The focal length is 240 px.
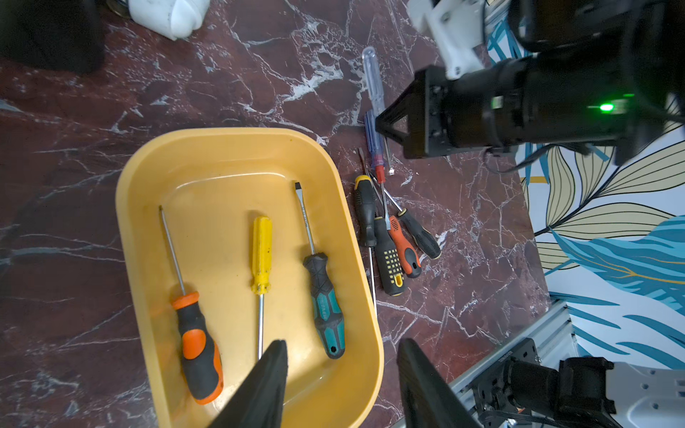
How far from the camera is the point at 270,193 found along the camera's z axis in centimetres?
25.7

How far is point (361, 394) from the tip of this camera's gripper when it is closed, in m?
0.156

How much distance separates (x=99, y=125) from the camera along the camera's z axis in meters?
0.198

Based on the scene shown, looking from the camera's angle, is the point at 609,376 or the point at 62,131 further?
the point at 609,376

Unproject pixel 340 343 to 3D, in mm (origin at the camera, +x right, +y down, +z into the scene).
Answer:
(-1, 122, 240)

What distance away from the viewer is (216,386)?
7.27 inches

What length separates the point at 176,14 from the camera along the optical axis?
0.217 m

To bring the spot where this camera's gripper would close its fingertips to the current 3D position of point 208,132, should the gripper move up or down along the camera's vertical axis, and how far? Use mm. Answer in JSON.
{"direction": "up", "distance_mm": 107}

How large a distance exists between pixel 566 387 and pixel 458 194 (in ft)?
0.968

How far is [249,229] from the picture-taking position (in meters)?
0.240

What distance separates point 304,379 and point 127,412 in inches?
5.44

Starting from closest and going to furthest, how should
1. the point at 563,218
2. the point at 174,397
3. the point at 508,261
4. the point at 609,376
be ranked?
the point at 174,397 → the point at 609,376 → the point at 508,261 → the point at 563,218

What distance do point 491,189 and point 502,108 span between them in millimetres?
401

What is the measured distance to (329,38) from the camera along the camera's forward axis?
34.9 cm

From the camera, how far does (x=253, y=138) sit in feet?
0.662

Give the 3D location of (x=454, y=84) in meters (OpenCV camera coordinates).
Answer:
(0.092, -0.099, 0.196)

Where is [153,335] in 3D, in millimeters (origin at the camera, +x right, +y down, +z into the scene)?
(-112, 68, 143)

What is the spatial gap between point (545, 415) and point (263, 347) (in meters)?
0.431

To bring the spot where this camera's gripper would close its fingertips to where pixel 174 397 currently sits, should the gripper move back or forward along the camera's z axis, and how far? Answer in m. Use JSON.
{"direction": "forward", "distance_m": 0.059}

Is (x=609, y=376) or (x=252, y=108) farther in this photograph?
(x=609, y=376)

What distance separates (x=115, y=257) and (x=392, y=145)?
1.141ft

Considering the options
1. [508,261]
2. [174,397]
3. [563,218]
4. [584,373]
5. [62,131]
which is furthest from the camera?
[563,218]

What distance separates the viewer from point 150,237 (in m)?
0.184

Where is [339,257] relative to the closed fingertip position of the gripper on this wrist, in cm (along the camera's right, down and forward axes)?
(-0.2, -0.8, 15.0)

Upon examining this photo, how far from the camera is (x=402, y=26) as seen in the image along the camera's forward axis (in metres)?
0.452

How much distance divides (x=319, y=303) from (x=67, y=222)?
0.685 feet
